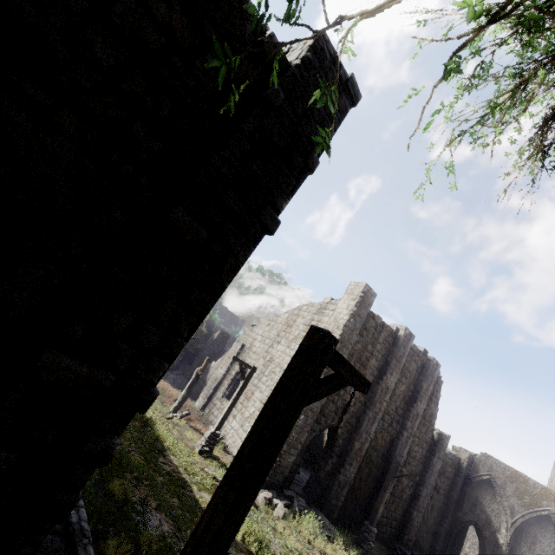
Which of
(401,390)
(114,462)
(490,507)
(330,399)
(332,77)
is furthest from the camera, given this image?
(490,507)

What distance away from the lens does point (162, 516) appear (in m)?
7.79

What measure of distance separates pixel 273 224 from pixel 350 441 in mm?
17217

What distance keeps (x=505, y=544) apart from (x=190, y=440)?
26.1 m

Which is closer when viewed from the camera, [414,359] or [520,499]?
[414,359]

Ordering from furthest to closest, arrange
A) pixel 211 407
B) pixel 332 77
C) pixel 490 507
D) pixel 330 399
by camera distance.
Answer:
pixel 490 507 > pixel 211 407 > pixel 330 399 > pixel 332 77

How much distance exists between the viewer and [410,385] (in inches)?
788

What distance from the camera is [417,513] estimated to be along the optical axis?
20359 mm

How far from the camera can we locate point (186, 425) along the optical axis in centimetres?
1599

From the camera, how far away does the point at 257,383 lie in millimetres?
19078

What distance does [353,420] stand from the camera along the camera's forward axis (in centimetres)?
1717

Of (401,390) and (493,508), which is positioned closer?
(401,390)

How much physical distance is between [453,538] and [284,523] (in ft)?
66.6

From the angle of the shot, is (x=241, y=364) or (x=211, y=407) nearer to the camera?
(x=241, y=364)

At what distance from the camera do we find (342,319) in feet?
54.1

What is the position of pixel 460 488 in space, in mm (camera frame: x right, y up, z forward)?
(15294, -17692, 23250)

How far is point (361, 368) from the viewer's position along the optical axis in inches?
685

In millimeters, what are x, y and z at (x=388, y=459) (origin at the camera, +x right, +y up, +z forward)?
(7548, -12306, 18797)

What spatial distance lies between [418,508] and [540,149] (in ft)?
88.2

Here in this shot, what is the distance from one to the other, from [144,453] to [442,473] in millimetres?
23968

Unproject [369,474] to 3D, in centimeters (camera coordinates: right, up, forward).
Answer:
(602, -1286, 1809)

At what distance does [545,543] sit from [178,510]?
2956 cm

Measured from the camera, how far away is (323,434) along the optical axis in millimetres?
23750
